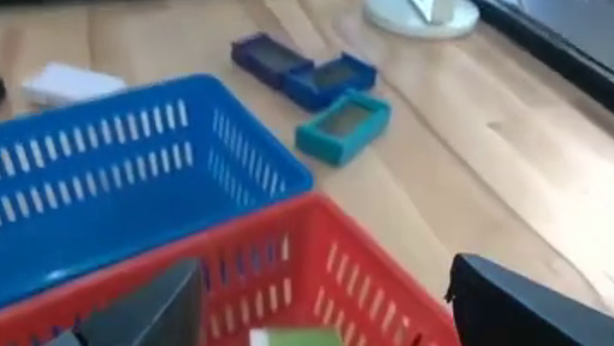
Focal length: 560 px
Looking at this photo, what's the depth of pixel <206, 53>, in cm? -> 46.2 cm
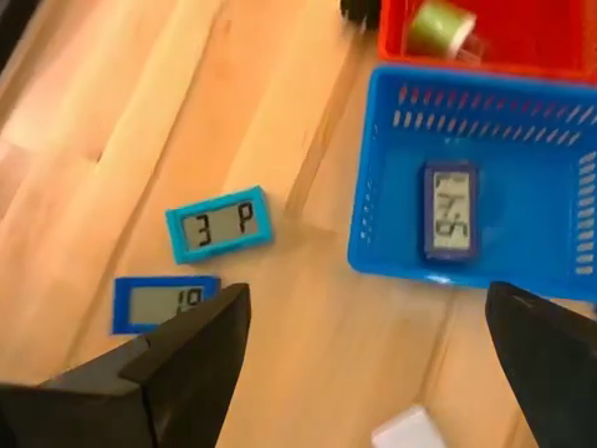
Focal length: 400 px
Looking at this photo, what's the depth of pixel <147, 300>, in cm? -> 25.0 cm
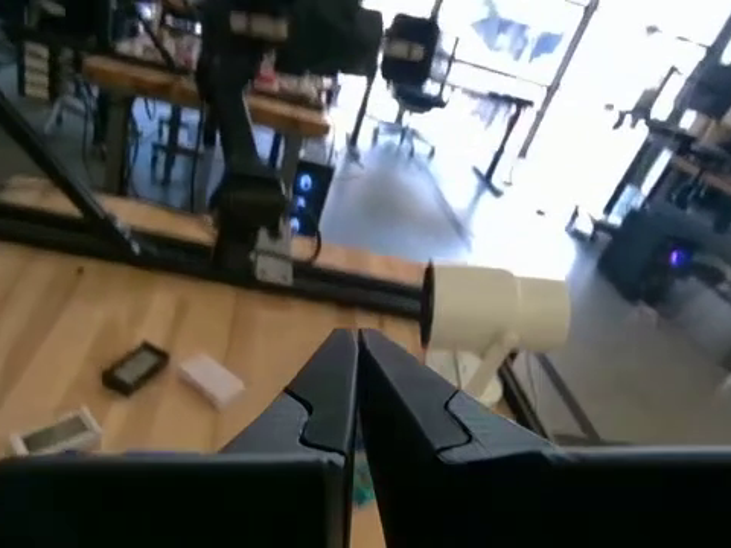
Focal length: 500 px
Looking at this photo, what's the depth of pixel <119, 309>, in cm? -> 56.5 cm
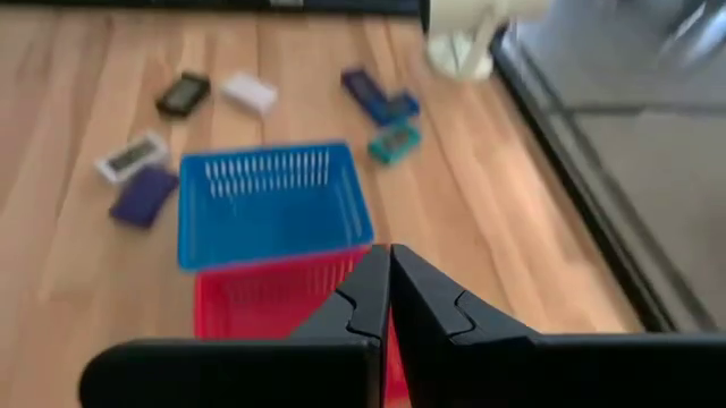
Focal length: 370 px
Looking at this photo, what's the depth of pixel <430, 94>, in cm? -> 52.0 cm
